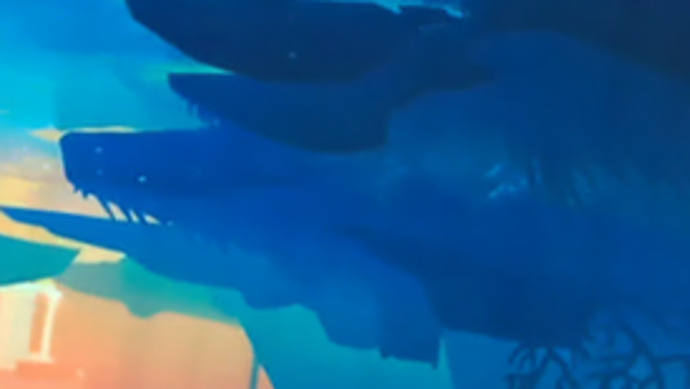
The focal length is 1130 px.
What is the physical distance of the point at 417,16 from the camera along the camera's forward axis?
0.392 metres

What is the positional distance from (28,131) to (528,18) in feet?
0.574

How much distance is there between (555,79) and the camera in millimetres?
389

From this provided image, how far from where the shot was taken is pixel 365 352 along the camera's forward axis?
0.380m

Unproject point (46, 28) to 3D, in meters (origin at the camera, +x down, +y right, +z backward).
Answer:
(-0.057, -0.103, -0.392)

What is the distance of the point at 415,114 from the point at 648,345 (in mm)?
110

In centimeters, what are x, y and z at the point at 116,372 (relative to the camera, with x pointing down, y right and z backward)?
(6.0, -7.8, -38.0)

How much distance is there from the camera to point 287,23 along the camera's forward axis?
0.392m

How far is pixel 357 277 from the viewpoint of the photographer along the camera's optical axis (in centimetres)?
38.3

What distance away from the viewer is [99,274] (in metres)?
0.383

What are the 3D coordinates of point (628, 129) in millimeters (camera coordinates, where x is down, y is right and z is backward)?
(-22, 96, -387)

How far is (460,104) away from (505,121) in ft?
0.054

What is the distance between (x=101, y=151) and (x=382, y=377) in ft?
0.404

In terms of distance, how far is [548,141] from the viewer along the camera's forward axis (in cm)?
38.7

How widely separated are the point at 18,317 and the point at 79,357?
0.081 ft

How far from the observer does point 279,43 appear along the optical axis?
0.391 metres

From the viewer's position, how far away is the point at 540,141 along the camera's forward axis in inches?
15.24

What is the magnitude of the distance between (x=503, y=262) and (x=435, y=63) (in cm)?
7.1
